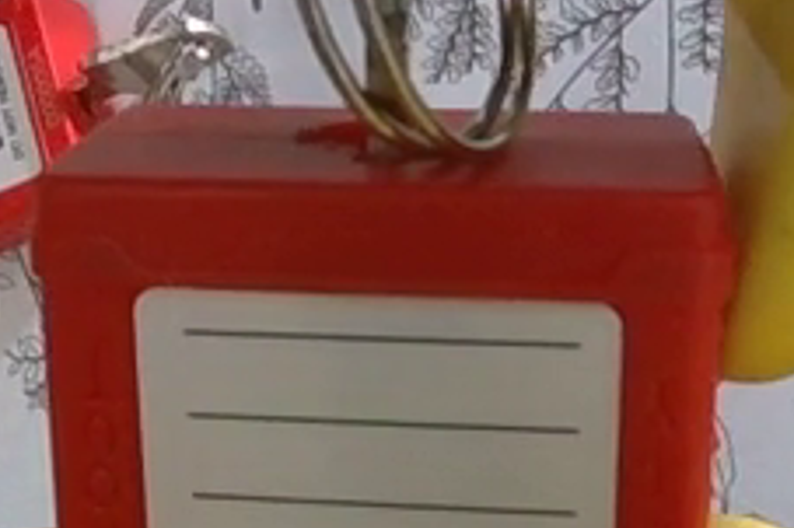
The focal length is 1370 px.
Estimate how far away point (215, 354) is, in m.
0.075
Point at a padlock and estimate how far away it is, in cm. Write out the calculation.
Location: (386, 396)
Edge pixels: (48, 326), (715, 365)
Size in pixels = sqrt((715 - 48)^2 + (365 - 326)^2) = 668 px
Physical size ≈ 3.6 cm
Depth = focal length * physical size / size in pixels = 1370 * 3.6 / 668 = 7.4 cm
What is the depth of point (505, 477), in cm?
7.4
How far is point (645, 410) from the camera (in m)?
0.073
